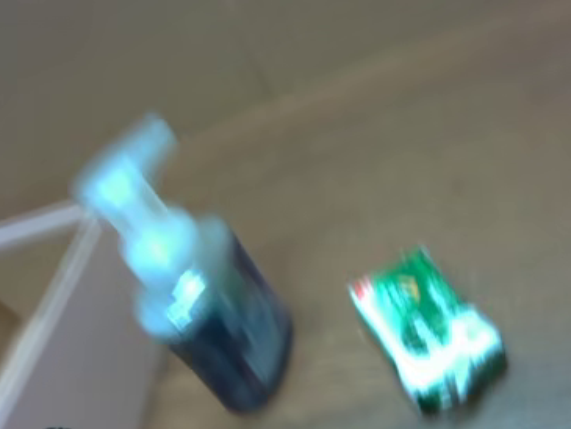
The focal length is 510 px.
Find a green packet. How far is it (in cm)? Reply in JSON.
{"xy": [437, 337], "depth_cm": 27.5}
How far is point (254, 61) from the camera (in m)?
0.584
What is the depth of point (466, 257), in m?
0.342
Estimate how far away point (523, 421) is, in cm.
25.9
